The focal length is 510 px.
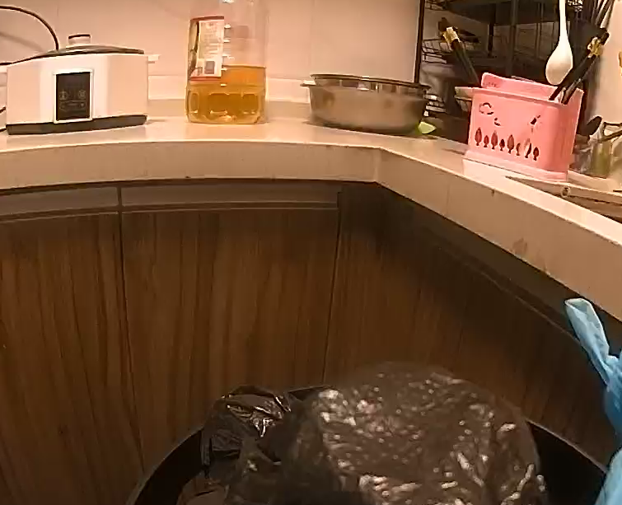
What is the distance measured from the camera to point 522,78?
95.8 centimetres

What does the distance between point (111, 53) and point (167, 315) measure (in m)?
0.465

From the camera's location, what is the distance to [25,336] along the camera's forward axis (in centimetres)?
62.5

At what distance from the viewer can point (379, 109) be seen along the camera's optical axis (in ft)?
3.295

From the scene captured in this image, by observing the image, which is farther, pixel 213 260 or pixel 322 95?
pixel 322 95

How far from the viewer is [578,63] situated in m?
0.564

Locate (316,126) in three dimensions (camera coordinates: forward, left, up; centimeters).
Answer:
(106.1, -1.3, 26.9)

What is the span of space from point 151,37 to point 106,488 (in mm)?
935

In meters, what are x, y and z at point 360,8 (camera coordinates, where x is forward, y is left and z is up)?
(1.166, -0.125, 0.612)

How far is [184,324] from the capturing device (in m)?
0.695

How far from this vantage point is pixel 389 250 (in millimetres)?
703

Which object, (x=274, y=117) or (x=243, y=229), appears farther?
(x=274, y=117)

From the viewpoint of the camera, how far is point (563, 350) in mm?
380

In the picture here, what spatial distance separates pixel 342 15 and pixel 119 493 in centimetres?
114.7

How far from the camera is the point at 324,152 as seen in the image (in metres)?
0.657

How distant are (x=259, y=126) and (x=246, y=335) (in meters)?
0.387

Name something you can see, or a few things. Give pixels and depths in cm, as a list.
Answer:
- crumpled black plastic bag [380, 493]: 5.1 cm

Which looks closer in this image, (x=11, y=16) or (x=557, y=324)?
(x=557, y=324)
